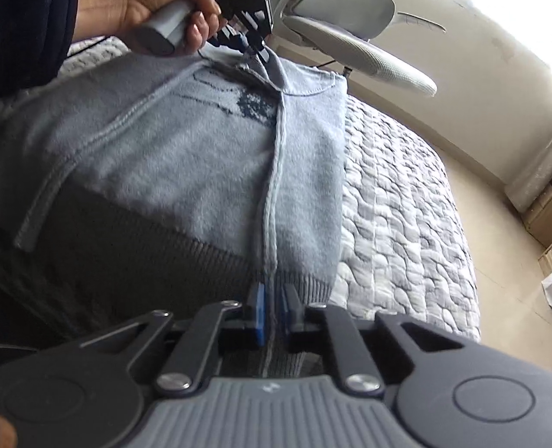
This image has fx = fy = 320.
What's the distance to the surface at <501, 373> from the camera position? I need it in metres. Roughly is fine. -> Maybe 0.05m.
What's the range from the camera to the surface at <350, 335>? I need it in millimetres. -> I'd say 77mm.
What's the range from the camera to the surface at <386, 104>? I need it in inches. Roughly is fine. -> Somewhere near 83in.
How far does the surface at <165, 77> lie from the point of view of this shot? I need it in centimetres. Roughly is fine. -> The depth is 29cm.
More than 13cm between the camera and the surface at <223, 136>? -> yes
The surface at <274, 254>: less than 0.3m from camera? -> yes
